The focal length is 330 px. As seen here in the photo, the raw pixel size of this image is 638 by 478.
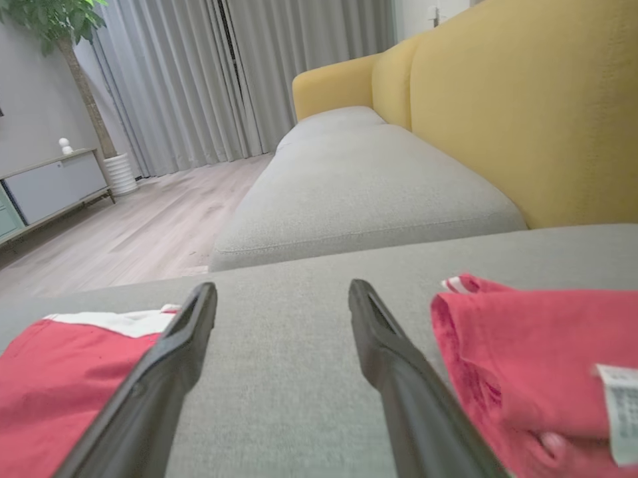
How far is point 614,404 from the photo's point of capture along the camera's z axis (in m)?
0.14

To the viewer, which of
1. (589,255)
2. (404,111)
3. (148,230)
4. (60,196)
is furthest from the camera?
(60,196)

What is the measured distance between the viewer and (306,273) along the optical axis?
0.38 m

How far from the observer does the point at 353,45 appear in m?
3.25

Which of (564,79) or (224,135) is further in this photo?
(224,135)

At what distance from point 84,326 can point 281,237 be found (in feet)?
1.19

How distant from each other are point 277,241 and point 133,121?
375.6cm

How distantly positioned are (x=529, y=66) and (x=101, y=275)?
5.370ft

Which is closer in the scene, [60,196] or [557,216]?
[557,216]

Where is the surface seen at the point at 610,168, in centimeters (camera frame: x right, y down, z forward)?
(38.2, -9.2, 47.3)

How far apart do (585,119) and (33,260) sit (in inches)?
96.19

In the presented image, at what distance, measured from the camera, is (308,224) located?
592 millimetres

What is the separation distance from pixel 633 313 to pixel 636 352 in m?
0.03

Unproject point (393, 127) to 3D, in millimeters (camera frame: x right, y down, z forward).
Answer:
(280, -426, 1343)

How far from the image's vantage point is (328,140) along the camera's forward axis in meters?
1.26

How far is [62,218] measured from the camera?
8.701ft

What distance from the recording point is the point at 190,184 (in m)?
2.90

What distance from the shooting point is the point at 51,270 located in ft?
5.13

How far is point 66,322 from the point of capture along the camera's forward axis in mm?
256

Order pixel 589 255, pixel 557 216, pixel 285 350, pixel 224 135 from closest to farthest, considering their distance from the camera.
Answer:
pixel 285 350 < pixel 589 255 < pixel 557 216 < pixel 224 135

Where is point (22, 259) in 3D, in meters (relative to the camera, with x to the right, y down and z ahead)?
(-1.857, 0.122, 1.819)

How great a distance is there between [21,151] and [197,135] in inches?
66.27

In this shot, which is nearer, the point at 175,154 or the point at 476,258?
the point at 476,258
